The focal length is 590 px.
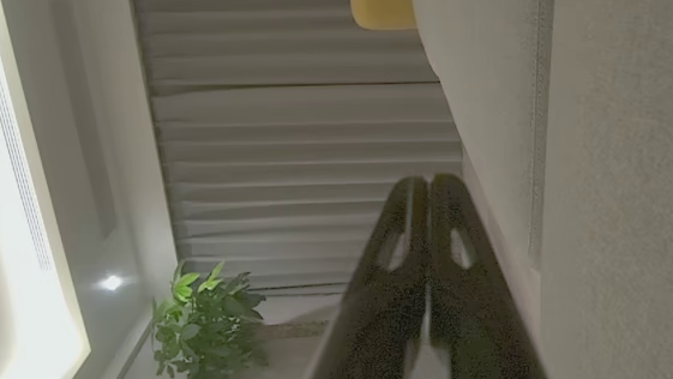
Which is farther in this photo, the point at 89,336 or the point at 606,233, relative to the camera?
the point at 89,336

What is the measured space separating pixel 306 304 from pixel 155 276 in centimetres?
114.6

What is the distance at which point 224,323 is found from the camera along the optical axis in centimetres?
389.3

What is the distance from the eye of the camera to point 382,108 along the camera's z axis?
397.9 cm

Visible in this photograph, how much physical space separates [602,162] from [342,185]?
392.6 cm

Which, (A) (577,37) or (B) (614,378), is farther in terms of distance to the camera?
(A) (577,37)

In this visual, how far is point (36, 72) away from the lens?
3501 millimetres

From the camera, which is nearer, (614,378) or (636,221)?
(636,221)

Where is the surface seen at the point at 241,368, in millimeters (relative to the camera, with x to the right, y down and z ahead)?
(-577, 1119, 3918)

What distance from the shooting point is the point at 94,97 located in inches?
161.20

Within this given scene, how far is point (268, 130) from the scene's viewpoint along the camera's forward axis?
4.104 m

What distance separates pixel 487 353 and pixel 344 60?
3.906 meters

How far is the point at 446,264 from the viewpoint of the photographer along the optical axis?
0.269 ft

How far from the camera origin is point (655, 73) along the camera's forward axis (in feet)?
0.734

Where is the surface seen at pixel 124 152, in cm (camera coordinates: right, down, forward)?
(-142.1, -25.6, 424.8)

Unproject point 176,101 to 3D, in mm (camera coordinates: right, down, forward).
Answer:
(-1049, -594, 4107)

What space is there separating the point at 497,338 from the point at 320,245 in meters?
4.349

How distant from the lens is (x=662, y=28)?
216mm

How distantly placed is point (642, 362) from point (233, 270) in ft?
14.423

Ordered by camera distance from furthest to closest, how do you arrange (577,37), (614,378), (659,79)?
1. (577,37)
2. (614,378)
3. (659,79)

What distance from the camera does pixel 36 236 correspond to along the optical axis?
3412 mm

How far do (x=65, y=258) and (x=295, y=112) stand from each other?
161.0cm

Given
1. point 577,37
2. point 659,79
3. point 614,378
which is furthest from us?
point 577,37
